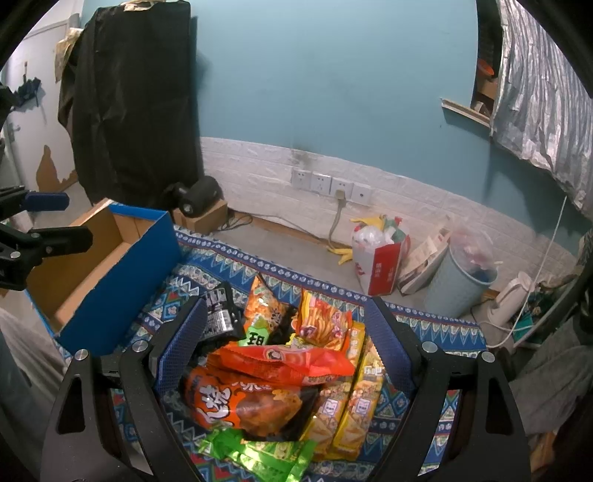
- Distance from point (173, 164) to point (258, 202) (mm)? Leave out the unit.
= 455
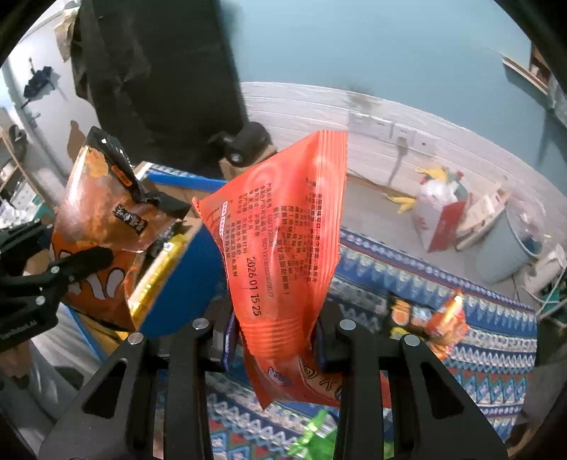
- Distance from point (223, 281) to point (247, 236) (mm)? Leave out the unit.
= 267
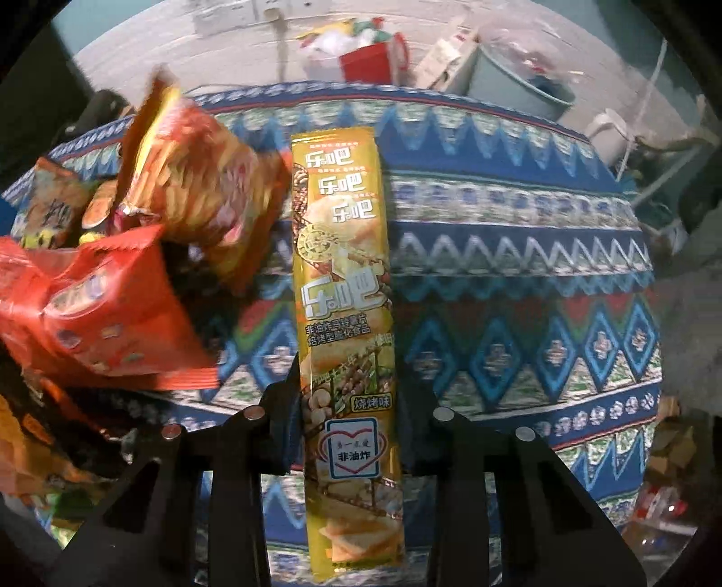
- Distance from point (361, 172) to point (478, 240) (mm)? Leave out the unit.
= 73
